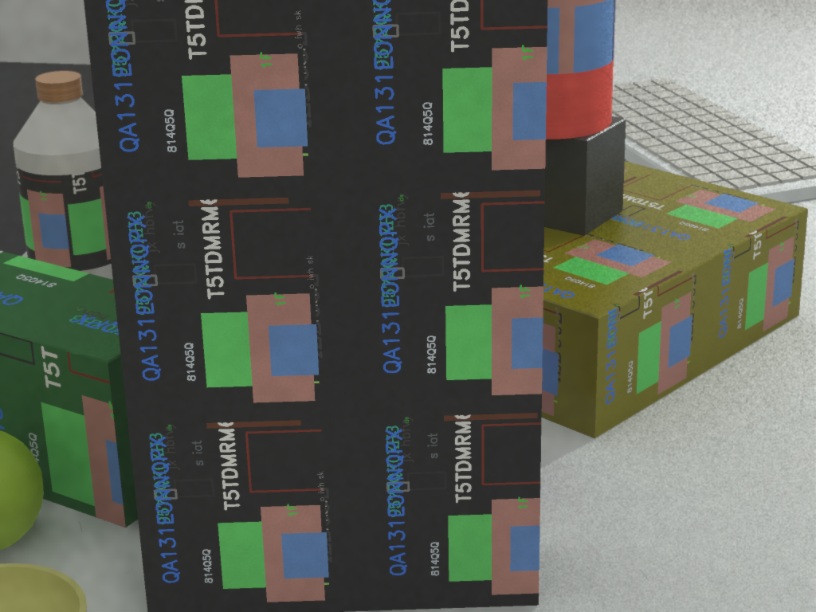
Input: the depth at the keyboard at pixel (709,142)? Use centimeters. Format: JSON
Output: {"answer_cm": 132.5}
Input: Give me the range from the camera to the bottle at pixel (63,178). Use centimeters. Format: JSON
Output: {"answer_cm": 108.0}
Input: In terms of depth, which comes first from the camera: the point at (280,50) or the point at (659,125)? Format: JSON
Output: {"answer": "point at (280,50)"}
Input: Tell me the depth offset from the point at (526,327) to the point at (92,261). Use centimeters. Format: JSON
Output: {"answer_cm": 40.7}
Input: Quick sanity check: the point at (551,349) more than 42 cm out from the camera? Format: JSON
Output: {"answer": true}
Input: Give the depth of the point at (158,548) relative to the camera. Use centimeters. Format: JSON
Output: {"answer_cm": 74.3}
